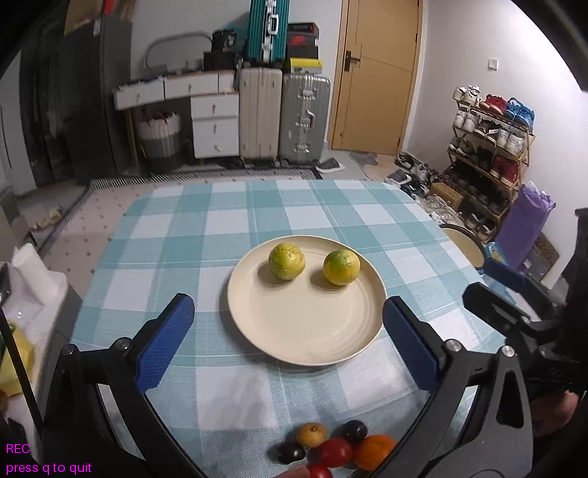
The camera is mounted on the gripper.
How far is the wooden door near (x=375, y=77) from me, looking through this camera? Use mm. Approximately 1795 millimetres.
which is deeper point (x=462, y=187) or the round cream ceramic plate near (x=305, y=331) Point (x=462, y=187) is further away.
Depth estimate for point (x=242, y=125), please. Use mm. 1496 millimetres or so.
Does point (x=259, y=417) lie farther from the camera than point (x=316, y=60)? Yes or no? No
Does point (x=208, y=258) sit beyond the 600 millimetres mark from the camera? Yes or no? No
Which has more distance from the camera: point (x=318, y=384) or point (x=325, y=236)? Looks like point (x=325, y=236).
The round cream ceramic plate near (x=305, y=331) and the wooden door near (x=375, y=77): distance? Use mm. roughly 2436 millimetres
